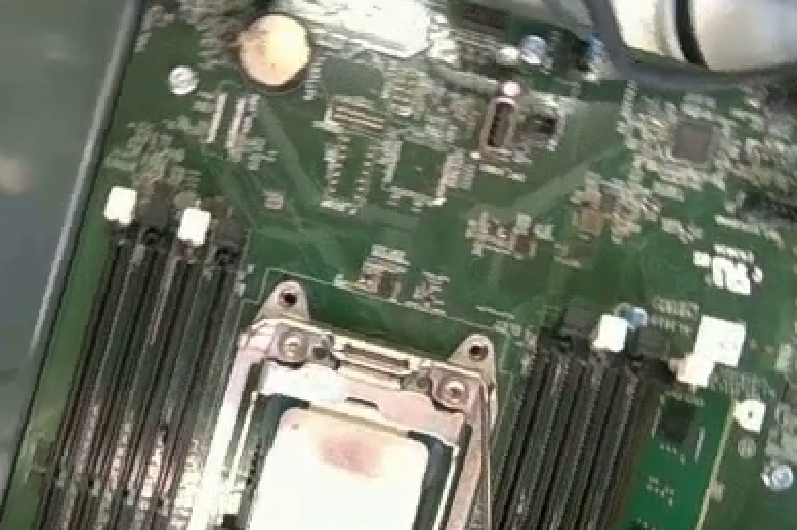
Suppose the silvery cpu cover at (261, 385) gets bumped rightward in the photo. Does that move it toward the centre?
Yes.
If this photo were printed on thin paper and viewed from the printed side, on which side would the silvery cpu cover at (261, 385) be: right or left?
Left.
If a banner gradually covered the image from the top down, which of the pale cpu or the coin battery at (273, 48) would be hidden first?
The coin battery.
